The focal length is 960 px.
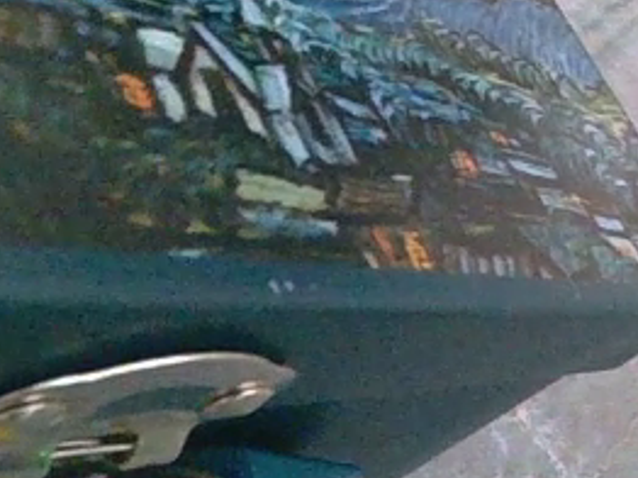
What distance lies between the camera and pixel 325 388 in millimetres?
81

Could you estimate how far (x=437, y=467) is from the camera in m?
0.187

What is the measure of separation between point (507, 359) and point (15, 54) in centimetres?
5.3

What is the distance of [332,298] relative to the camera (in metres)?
0.070

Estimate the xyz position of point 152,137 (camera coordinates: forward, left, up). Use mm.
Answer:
(68, 12, 7)

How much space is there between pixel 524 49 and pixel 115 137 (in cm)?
7.2

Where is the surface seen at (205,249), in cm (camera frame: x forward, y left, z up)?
(6.5, 0.7, -0.1)

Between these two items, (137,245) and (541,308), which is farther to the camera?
(541,308)

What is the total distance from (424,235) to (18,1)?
0.037 m

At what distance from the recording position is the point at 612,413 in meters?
0.249

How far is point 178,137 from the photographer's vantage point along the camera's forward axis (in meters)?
0.070

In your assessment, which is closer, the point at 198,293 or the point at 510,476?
the point at 198,293

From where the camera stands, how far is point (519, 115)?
10.9 cm

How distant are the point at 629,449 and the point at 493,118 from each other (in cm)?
16.8

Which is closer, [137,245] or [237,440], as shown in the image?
[137,245]

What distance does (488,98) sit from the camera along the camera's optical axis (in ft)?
0.348

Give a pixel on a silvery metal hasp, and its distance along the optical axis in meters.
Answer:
(135, 403), 0.067 meters

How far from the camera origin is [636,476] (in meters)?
0.240
